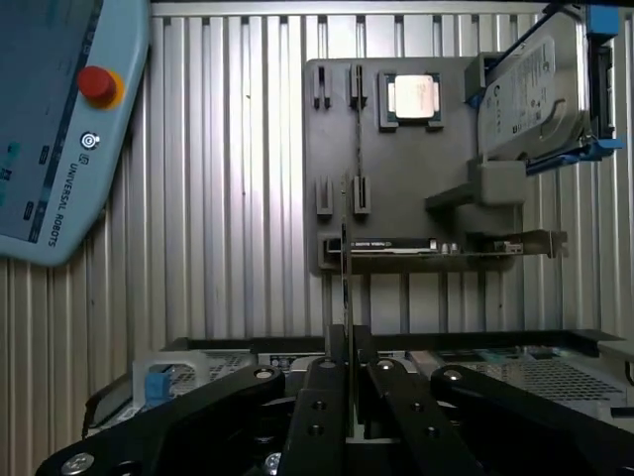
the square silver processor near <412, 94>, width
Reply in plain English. roughly 4.9 centimeters
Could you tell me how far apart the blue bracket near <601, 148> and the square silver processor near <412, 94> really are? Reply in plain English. roughly 18.6 centimeters
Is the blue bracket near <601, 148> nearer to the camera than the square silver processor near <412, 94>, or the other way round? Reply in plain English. The nearer one is the blue bracket.
